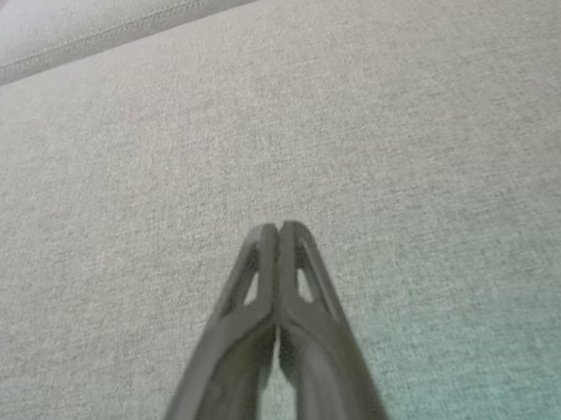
Let me know the depth of the spot at (366, 288).
a: 3.9 inches
b: 9.8 inches
c: 6.1 inches
d: 2.4 inches
c: 6.1 inches
Is the spot at (521, 364) less than 3.3 inches away from where the picture was taken?
a: No
b: Yes
a: No
Judging from the image, how far is the spot at (494, 110) from the spot at (168, 142)?
a: 5.6 inches
b: 2.7 inches
c: 3.9 inches
a: 5.6 inches
Which is at less depth: the spot at (494, 110) or the spot at (519, 354)?
a: the spot at (494, 110)
b: the spot at (519, 354)
b: the spot at (519, 354)
I want to know how far the spot at (92, 115) is from the camera.
a: 4.3 inches
b: 11.3 inches
c: 2.7 inches
d: 7.0 inches
b: 11.3 inches
ok so the spot at (245, 325) and the spot at (168, 142), which one is further away from the camera in this shot
a: the spot at (168, 142)
b: the spot at (245, 325)
a: the spot at (168, 142)
What's the distance between the spot at (245, 325) and the spot at (92, 115)?
a: 20.1 inches
b: 4.6 inches
c: 2.2 inches
d: 9.6 inches
d: 9.6 inches
